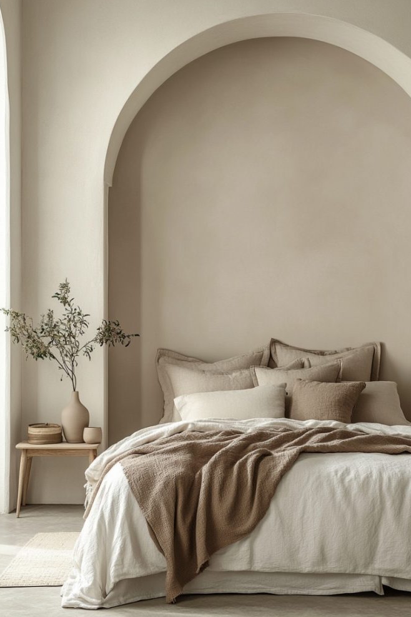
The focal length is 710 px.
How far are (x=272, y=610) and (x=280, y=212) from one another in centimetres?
315

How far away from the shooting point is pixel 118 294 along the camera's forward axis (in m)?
5.37

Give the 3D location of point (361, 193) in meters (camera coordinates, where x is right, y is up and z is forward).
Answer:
(1.19, 0.88, 5.37)

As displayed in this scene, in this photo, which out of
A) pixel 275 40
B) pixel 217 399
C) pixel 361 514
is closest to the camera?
pixel 361 514

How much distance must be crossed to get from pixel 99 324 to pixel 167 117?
171cm

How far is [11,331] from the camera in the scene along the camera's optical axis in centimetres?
464

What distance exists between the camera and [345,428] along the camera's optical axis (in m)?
3.89

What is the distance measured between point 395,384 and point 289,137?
2.02 m

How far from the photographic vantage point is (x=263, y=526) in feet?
10.2

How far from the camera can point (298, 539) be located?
3.09m

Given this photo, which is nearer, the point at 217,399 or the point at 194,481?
the point at 194,481

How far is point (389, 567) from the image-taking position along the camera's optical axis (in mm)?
3055

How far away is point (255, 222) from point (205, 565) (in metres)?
2.93

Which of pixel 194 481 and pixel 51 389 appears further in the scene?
pixel 51 389

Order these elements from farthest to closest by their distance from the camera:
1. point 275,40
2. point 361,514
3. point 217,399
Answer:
point 275,40 → point 217,399 → point 361,514

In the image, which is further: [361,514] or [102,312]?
[102,312]

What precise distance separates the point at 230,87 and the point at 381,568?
147 inches

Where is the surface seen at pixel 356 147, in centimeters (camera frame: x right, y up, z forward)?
(115, 122, 537)

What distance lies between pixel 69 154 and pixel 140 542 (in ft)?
9.55

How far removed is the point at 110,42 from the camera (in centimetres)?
498

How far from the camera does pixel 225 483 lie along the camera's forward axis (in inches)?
126

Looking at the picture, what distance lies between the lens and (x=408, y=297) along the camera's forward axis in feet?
17.4

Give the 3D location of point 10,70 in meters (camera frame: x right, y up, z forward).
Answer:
(-1.32, 1.61, 4.78)
